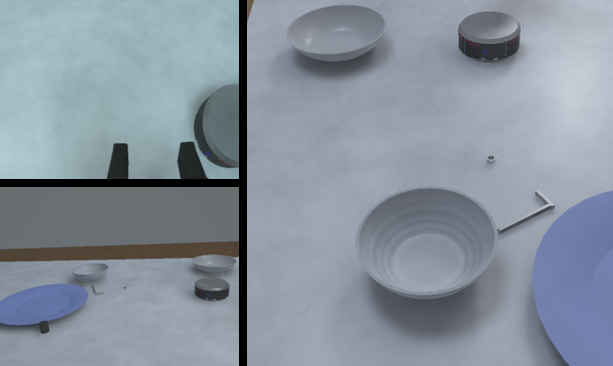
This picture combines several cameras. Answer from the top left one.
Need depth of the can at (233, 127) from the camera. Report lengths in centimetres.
17.8 centimetres
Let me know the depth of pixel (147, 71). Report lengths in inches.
9.4 inches
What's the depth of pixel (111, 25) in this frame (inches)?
10.3 inches
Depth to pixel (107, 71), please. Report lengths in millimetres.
238 millimetres
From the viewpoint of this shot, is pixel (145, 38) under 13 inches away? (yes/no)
yes
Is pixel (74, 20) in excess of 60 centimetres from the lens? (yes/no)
no
